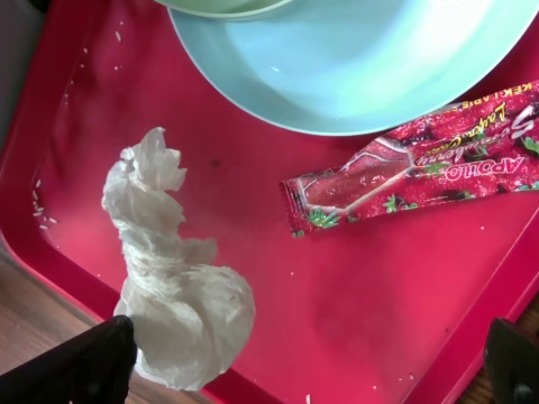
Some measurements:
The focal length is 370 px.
The gripper's remaining advance to be level with the light blue plate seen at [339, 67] is 13 centimeters.
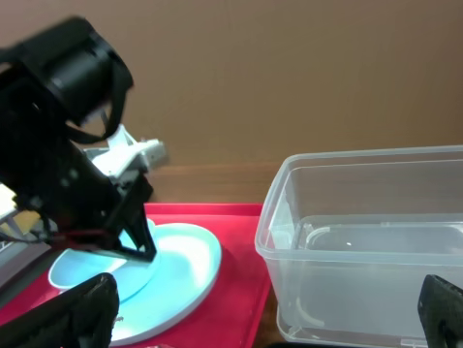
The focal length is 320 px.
The gripper's remaining advance to be level with the red tray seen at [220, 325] is 14 centimeters.
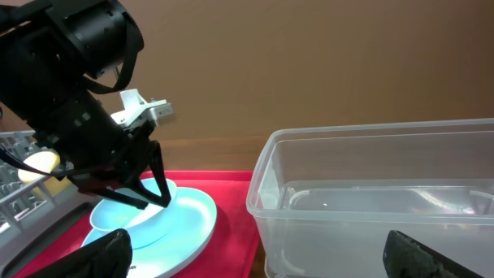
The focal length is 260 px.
The gripper's remaining advance to be level with the red tray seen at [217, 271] is 14 centimeters.
